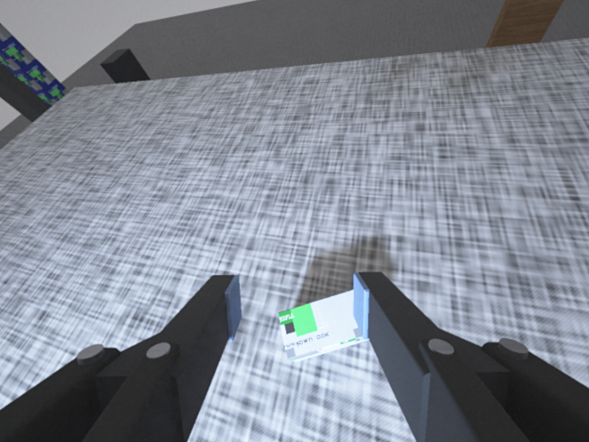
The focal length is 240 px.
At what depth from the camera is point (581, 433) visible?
4.0 cm

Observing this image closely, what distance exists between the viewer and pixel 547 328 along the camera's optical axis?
19.8 centimetres

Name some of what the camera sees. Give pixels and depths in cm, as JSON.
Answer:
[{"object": "box", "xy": [320, 326], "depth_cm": 19.1}]

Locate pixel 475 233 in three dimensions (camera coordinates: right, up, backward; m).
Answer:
(0.183, -0.012, -0.246)

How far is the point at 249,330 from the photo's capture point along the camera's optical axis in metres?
0.239

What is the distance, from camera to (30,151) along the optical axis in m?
0.532

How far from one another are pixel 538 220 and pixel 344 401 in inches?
9.95

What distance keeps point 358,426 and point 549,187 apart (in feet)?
0.985

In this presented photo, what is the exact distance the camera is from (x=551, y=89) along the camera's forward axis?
32.6 cm

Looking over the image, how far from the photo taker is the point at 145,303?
10.87 inches

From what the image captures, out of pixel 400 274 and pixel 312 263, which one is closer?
pixel 400 274

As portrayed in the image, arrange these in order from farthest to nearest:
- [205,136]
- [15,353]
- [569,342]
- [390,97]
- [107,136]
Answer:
[107,136]
[205,136]
[390,97]
[15,353]
[569,342]

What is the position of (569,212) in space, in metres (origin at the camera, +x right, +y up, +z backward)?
(0.270, 0.010, -0.240)

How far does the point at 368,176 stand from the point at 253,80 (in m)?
0.361

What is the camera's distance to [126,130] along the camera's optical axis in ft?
1.626

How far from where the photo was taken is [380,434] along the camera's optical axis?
0.184 m

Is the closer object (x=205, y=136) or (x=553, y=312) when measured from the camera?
(x=553, y=312)

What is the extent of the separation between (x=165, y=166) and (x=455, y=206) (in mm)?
429
